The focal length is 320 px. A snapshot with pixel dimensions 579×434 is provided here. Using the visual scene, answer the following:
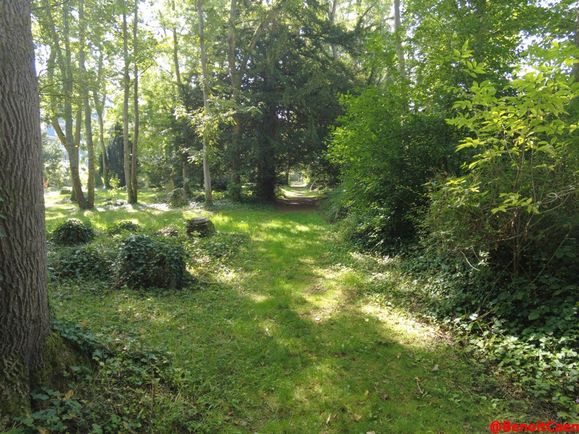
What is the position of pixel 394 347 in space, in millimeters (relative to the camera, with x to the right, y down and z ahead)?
(1333, 1653, 4012)

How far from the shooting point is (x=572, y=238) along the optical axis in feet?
11.5

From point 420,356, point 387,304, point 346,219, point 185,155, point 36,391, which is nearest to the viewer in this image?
point 36,391

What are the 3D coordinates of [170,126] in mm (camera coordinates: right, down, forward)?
(-7308, -5567, 19375)

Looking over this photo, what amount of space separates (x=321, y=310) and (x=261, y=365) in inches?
64.2

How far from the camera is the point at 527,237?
3.65 m

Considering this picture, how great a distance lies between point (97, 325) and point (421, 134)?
600cm

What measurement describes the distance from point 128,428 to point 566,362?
12.9 feet

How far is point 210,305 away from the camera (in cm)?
514

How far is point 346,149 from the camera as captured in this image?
7070 mm

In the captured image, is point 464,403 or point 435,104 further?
point 435,104

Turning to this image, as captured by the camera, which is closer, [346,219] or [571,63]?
[571,63]

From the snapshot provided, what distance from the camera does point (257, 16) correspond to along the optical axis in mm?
17547

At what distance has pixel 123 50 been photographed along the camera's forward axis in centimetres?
1593

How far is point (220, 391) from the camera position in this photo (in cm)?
320

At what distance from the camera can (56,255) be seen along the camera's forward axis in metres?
6.46

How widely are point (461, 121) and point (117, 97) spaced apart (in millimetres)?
24206

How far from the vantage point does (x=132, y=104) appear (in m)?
23.2

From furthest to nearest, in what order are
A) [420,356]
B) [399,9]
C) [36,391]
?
[399,9]
[420,356]
[36,391]

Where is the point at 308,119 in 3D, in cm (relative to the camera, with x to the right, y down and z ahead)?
(102, -524, 1703)

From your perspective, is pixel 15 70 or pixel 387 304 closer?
pixel 15 70

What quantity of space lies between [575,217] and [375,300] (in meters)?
2.86

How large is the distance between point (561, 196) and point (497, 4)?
16.6ft
